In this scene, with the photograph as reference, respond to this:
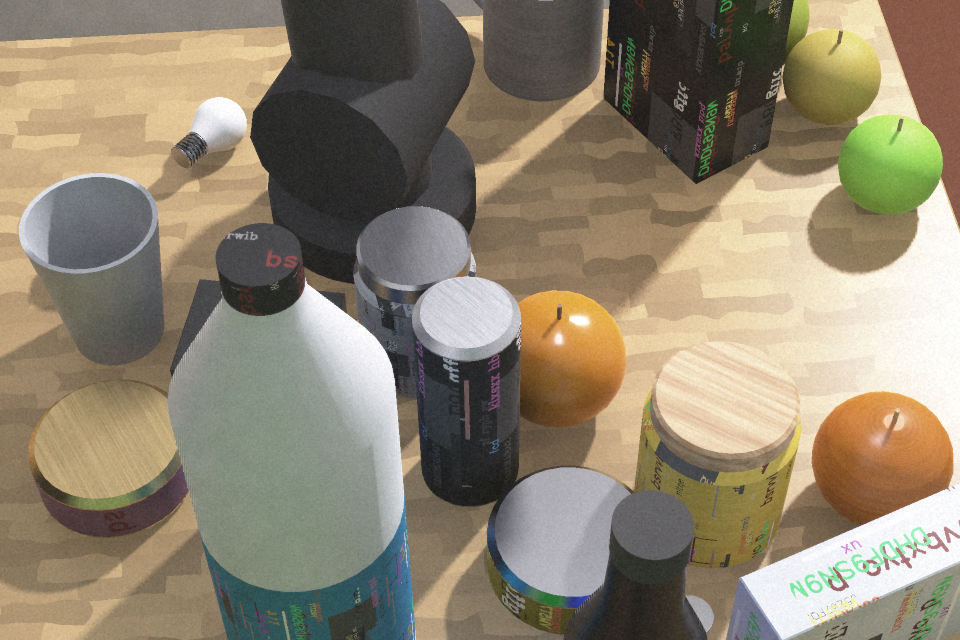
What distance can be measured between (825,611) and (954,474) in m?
0.184

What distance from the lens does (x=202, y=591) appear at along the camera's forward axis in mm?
836

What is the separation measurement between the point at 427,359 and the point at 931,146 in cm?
37.3

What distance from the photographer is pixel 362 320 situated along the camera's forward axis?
2.895 ft

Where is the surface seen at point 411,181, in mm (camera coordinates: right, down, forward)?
(-39, -78, 911)

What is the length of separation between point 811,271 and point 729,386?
20.8 centimetres

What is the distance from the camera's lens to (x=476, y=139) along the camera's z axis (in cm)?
105.0

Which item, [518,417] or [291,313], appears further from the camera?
[518,417]

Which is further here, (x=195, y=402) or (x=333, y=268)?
(x=333, y=268)

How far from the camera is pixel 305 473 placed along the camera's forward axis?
599mm

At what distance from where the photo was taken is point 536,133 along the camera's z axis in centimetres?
105.3

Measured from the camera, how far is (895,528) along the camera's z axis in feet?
2.496

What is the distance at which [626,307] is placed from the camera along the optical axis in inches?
37.68

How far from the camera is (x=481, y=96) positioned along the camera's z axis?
107.7 centimetres

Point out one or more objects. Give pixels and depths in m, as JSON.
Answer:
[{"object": "jar", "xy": [722, 446], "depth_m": 0.768}, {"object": "bulb", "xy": [211, 131], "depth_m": 1.020}]

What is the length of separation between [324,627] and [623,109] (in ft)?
1.598

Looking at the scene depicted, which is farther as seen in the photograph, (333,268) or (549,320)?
(333,268)

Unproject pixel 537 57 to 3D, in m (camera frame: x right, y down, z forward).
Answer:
(0.037, -0.170, 1.044)
